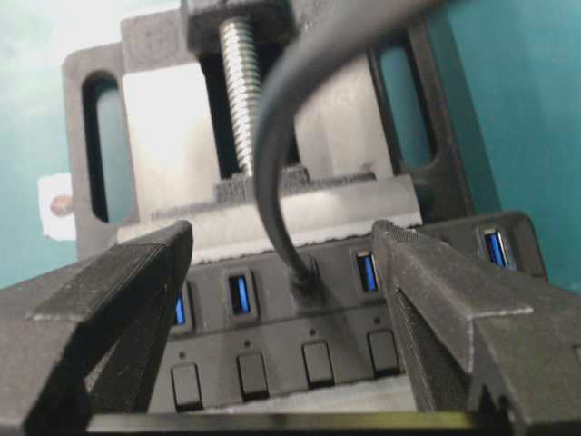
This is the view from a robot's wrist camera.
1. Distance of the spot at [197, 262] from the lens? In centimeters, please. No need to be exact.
19 cm.
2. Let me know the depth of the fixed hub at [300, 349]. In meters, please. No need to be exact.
0.19 m.
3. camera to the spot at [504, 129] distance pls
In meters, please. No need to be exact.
0.25 m.
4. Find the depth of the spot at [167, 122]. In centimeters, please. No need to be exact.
23 cm.
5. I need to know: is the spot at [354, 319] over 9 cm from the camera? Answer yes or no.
Yes.
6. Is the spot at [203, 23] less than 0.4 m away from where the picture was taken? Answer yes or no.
Yes.
